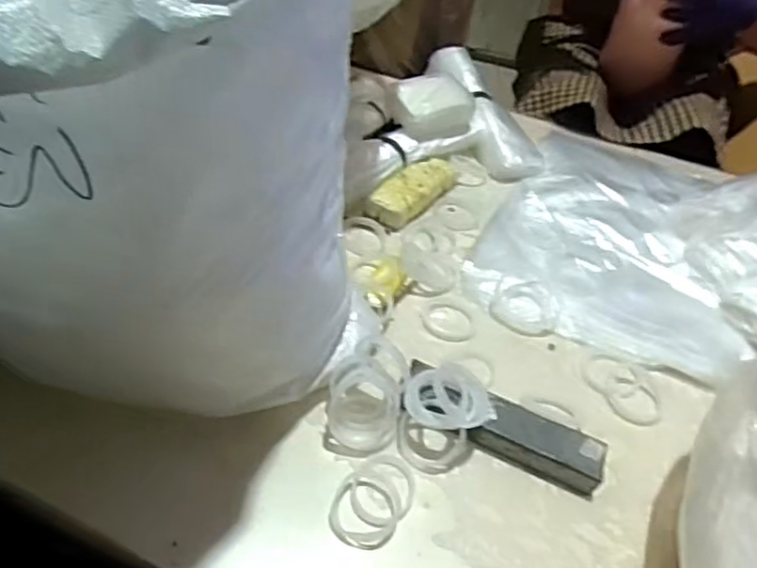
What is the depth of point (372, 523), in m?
0.521
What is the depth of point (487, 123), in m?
0.940
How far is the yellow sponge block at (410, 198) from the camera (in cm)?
84.7
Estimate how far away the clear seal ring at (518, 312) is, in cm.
70.7
